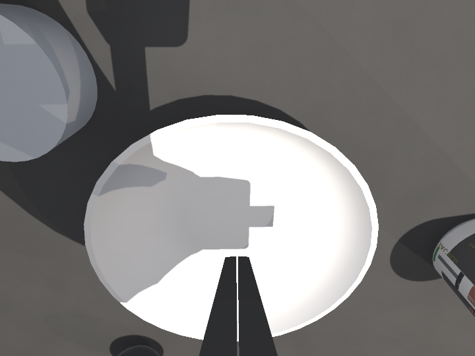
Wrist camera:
TCP to the bowl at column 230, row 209 along tool axis: 3.3 cm
nearest to tool tip (the cap vs the point at column 416, row 25): the cap
tool-frame up/down offset to the point at column 419, row 51: 9.2 cm up
TCP lateral offset to the bowl: 0.4 cm left
tool tip to the point at column 192, row 254: 5.2 cm
wrist image vertical delta from the gripper axis to the bowl: 0.8 cm up
left or right from the fingertips to the point at column 419, row 51: right
